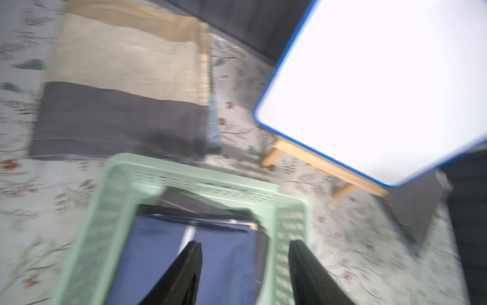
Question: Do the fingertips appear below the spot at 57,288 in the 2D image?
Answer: No.

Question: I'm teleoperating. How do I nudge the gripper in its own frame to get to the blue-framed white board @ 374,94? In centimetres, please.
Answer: I'd say 16.3 centimeters to the right, 5.2 centimeters up and 15.6 centimeters forward.

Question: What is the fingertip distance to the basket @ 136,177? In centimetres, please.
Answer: Estimated at 19.8 centimeters.

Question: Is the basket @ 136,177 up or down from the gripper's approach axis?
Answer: For pointing at the basket @ 136,177, the required vertical shift in the end effector's frame is down.

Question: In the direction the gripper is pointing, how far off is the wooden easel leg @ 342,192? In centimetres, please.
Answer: Still 21.4 centimeters.

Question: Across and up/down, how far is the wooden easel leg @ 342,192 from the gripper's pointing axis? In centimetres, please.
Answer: To center the wooden easel leg @ 342,192 on the tool axis, the gripper moves 20.3 centimeters to the right and 13.8 centimeters down.

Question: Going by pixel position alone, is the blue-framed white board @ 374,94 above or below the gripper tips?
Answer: In the picture, the blue-framed white board @ 374,94 is above the gripper tips.

